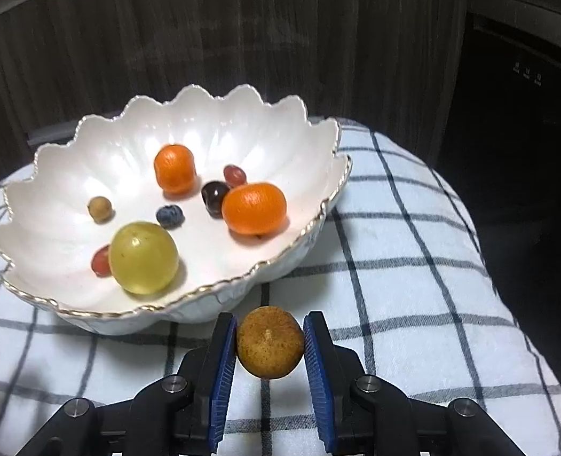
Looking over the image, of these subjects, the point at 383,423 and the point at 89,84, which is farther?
the point at 89,84

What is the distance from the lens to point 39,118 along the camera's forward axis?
1.882 ft

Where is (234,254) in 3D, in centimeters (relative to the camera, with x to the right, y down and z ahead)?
(-3.3, 1.9, 23.5)

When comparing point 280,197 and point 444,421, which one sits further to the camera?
point 280,197

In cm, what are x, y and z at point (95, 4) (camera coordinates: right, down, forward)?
(-34.3, -42.5, 44.1)

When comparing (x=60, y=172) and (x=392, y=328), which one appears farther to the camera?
(x=60, y=172)

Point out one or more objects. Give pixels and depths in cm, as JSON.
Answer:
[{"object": "small brown round fruit", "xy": [269, 348], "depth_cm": 10.6}, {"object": "white scalloped bowl", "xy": [68, 185], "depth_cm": 27.0}]

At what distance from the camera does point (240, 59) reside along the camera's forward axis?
0.57 metres

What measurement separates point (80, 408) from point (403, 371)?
0.16 meters

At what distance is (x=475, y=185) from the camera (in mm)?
580

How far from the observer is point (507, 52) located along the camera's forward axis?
1.293 ft

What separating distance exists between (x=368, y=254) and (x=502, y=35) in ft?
1.62

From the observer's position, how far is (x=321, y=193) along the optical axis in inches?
8.98

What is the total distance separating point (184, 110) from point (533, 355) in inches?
15.32

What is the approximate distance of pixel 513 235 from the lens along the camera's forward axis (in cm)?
47.5

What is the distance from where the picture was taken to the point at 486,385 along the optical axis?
14.9 centimetres

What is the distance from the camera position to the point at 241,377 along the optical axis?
0.17m

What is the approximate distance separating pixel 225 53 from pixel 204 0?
11.5 centimetres
